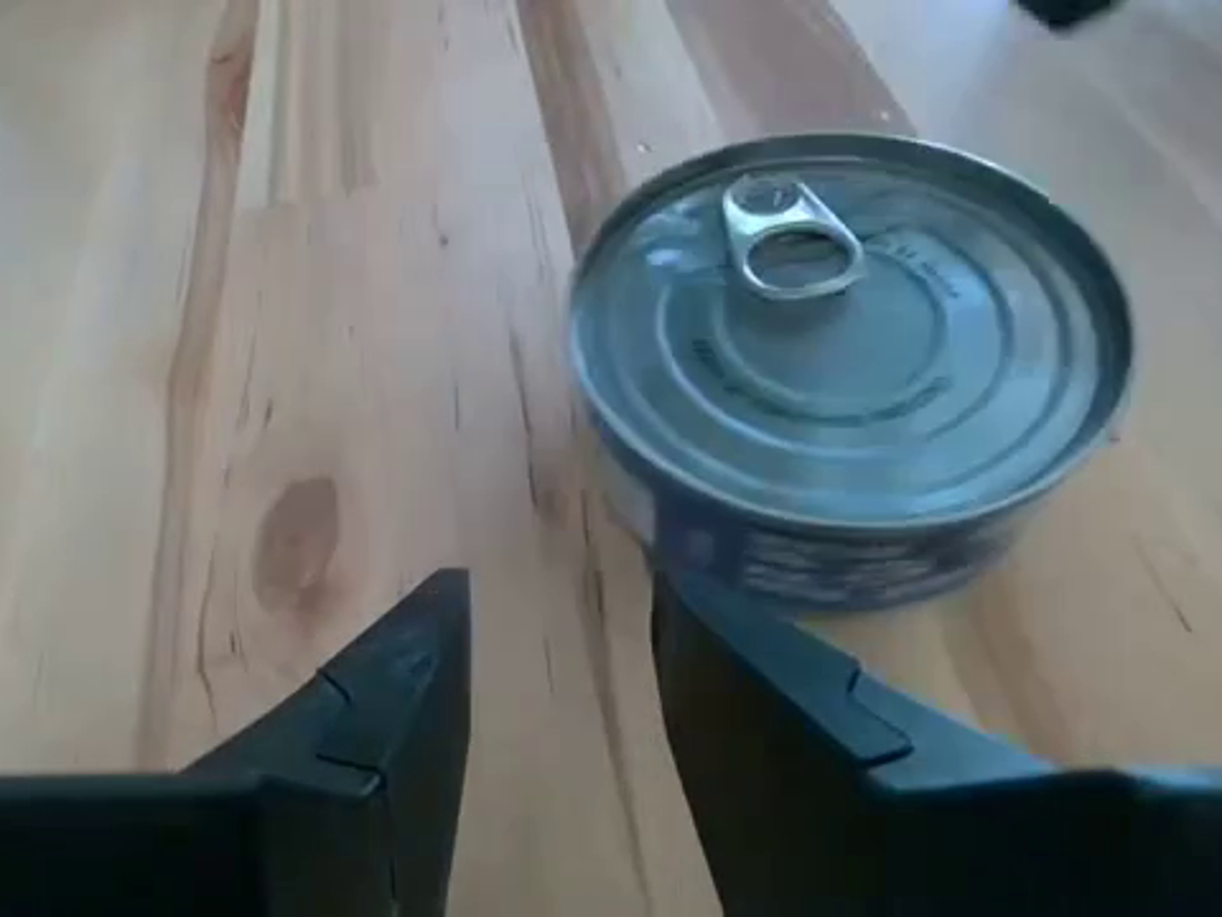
Question: gripper aperture needed for the tuna can?
A. 5 inches
B. 6 inches
C. 3 inches
Answer: C. 3 inches

Question: What's the range from the camera to the tuna can?
A. 8 inches
B. 5 inches
Answer: B. 5 inches

